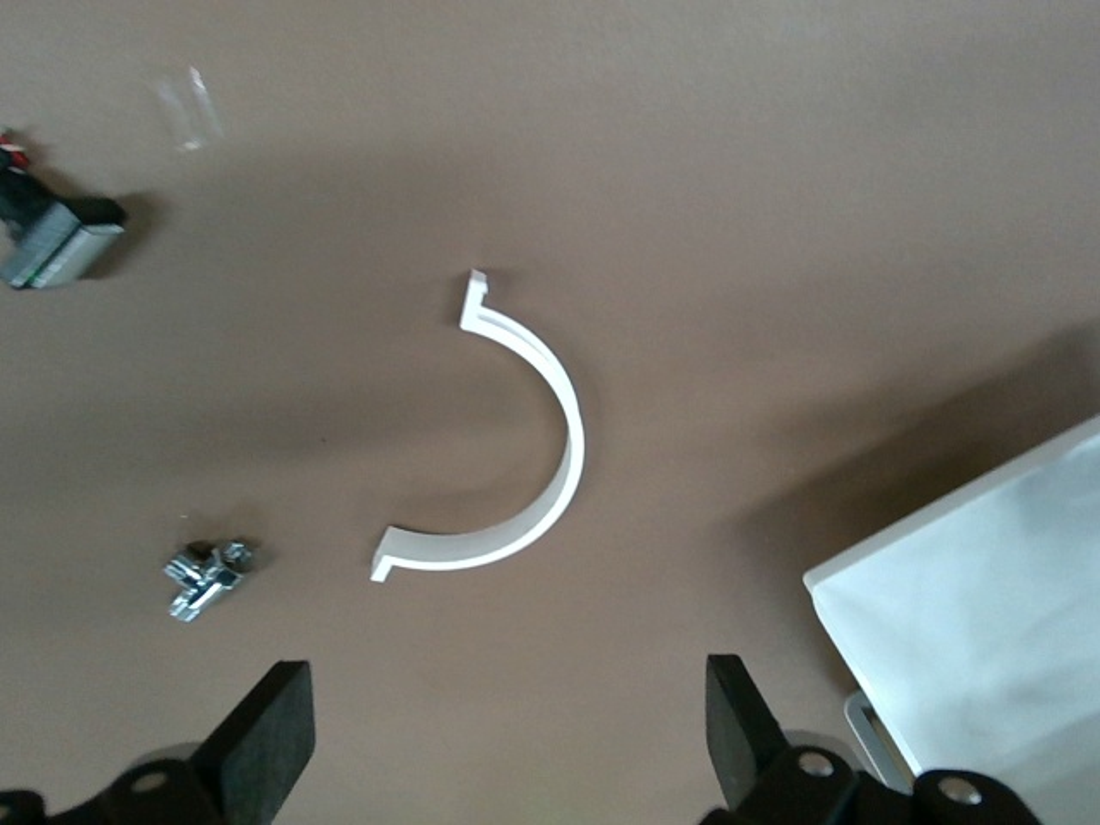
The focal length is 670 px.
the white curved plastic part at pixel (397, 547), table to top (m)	0.02
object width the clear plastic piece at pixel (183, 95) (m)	0.02
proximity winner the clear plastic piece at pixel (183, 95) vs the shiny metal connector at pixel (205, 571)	clear plastic piece
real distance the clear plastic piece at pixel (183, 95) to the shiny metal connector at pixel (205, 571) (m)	0.26
